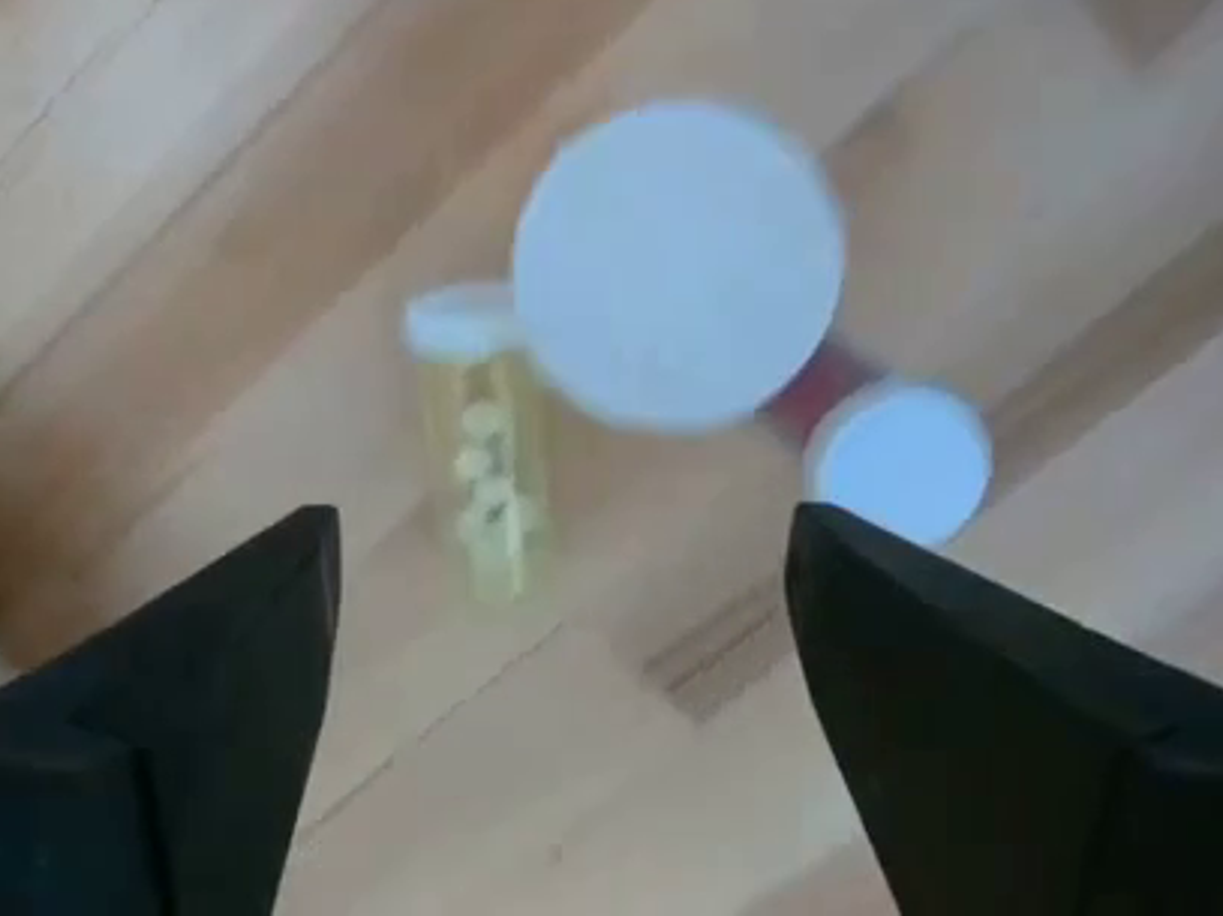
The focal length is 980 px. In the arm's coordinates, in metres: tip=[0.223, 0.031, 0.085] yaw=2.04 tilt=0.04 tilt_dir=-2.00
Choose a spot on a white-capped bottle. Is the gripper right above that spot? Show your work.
White-capped bottle: pixel (680, 262)
Where the gripper would land: (545, 307)
Offset right in the picture ≈ 0.015 m
Offset up in the picture ≈ 0.025 m
Picture right, in the arm's axes = (cos(yaw), sin(yaw)) = (cos(2.04), sin(2.04)) = (-0.452, 0.892)
Picture up, in the arm's axes = (-sin(yaw), cos(yaw)) = (-0.892, -0.452)
Move = offset right × picture right + offset up × picture up = 0.015 × (-0.452, 0.892) + 0.025 × (-0.892, -0.452) = (-0.029, 0.002) m
New position = tip + move = (0.223, 0.031) + (-0.029, 0.002) = (0.194, 0.033) m
Distance to move = √((-0.029)² + 0.002²) = 0.029 m
Lined up (within 0.02 m)? 0.029 ≥ 0.02, so no
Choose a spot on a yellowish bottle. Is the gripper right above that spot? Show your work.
Yellowish bottle: pixel (479, 445)
Where the gripper would land: (545, 307)
Offset right in the picture ≈ -0.014 m
Offset up in the picture ≈ -0.031 m
Picture right, in the arm's axes = (cos(yaw), sin(yaw)) = (cos(2.04), sin(2.04)) = (-0.452, 0.892)
Picture up, in the arm's axes = (-sin(yaw), cos(yaw)) = (-0.892, -0.452)
Move = offset right × picture right + offset up × picture up = -0.014 × (-0.452, 0.892) + (-0.031) × (-0.892, -0.452) = (0.034, 0.002) m
New position = tip + move = (0.223, 0.031) + (0.034, 0.002) = (0.257, 0.033) m
Distance to move = √(0.034² + 0.002²) = 0.034 m
Lined up (within 0.02 m)? 0.034 ≥ 0.02, so no
